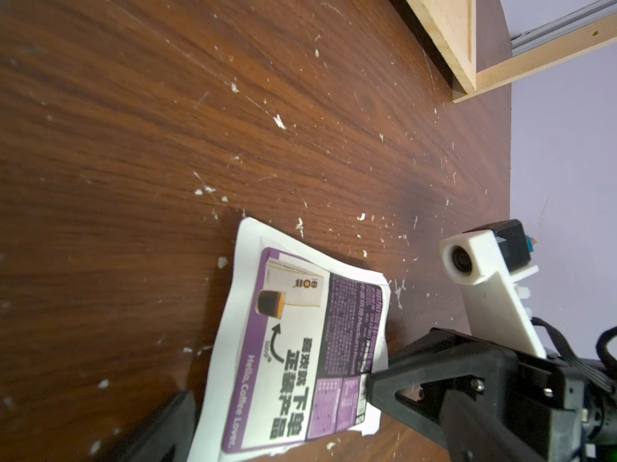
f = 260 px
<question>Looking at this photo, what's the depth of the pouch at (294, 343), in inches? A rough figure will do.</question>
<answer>4 inches</answer>
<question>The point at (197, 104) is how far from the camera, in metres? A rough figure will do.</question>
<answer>0.10 metres</answer>
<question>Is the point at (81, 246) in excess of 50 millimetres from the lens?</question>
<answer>yes</answer>
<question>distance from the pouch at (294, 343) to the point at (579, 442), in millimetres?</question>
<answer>162 millimetres</answer>
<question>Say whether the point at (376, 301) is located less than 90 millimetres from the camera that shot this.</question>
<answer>no</answer>
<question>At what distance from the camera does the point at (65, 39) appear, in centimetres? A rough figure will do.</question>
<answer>8 centimetres</answer>
